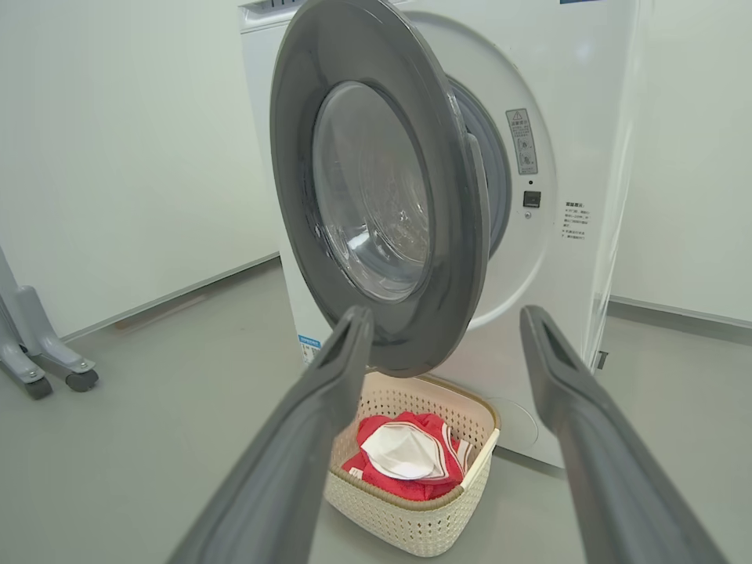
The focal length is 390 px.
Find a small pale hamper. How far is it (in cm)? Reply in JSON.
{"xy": [419, 526], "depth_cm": 48.1}
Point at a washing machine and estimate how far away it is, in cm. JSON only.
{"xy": [443, 106], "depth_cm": 32.4}
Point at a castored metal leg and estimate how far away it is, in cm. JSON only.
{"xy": [26, 373], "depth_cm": 83.7}
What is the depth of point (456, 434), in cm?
65.1
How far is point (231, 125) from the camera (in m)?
1.217
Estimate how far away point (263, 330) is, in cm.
109.9
